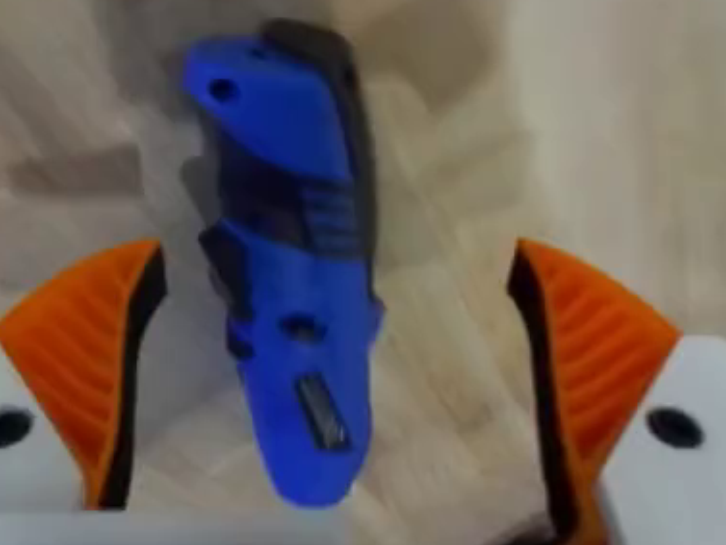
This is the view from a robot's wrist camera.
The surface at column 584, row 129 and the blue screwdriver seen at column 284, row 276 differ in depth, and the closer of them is the blue screwdriver seen at column 284, row 276.
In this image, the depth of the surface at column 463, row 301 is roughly 33 cm.
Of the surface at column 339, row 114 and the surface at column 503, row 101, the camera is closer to the surface at column 339, row 114.
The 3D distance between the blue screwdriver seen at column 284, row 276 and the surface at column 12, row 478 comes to 11 cm.
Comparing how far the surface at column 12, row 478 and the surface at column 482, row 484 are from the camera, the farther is the surface at column 482, row 484.
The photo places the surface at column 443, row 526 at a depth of 46 cm.
